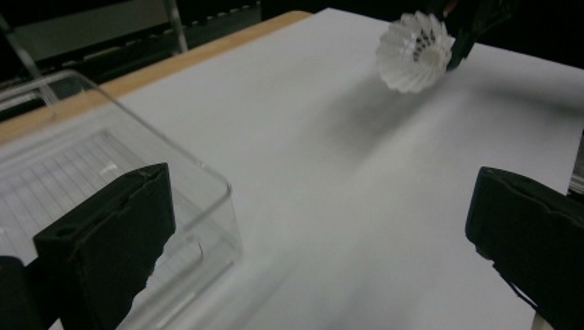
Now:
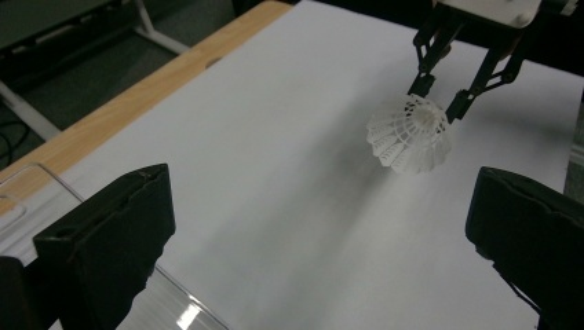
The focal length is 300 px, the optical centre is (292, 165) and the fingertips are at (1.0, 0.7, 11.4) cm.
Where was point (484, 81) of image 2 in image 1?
[485, 14]
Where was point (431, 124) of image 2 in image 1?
[437, 62]
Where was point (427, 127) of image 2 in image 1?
[434, 66]
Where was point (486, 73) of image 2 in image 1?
[489, 6]
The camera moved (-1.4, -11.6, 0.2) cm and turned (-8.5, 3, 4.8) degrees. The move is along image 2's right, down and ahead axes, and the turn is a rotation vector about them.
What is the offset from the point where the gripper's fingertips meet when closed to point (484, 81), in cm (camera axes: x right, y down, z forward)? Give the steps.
Match in image 1: (485, 14)
Lens distortion: small
Corrected for the turn = (485, 14) rotated by (8.5, -3, -4.8) degrees = (465, -57)
Parallax in y = -57 − 81 = -138 px
Pixels from centre = -57 − 165 = -222 px
Depth = (focal length × move down − pixels from centre × move ahead) / parallax = (300 × (-11.6) − (-222) × 0.2) / (-138) = (-3480 − (-44.4)) / (-138) = -3435.6 / (-138) = 24.9 cm
Right of the camera ≈ 16.1 cm
Down from the camera ≈ -7.0 cm
From the fingertips = (right, down, depth) − fingertips = (16.1, -7.0, 24.9) − (1.0, 0.7, 11.4) = (15.1, -7.7, 13.5) cm
Between the fingers? no
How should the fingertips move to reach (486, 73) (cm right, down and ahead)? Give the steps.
Match in image 1: (489, 6)
Lens distortion: small
Corrected for the turn = (489, 6) rotated by (8.5, -3, -4.8) degrees = (469, -67)
Parallax in y = -67 − 73 = -140 px
Pixels from centre = -67 − 165 = -232 px
Depth = (focal length × move down − pixels from centre × move ahead) / parallax = (300 × (-11.6) − (-232) × 0.2) / (-140) = (-3480 − (-46.4)) / (-140) = -3433.6 / (-140) = 24.5 cm
Right of the camera ≈ 16.1 cm
Down from the camera ≈ -7.6 cm
From the fingertips = (right, down, depth) − fingertips = (16.1, -7.6, 24.5) − (1.0, 0.7, 11.4) = (15.1, -8.3, 13.1) cm
Between the fingers? no
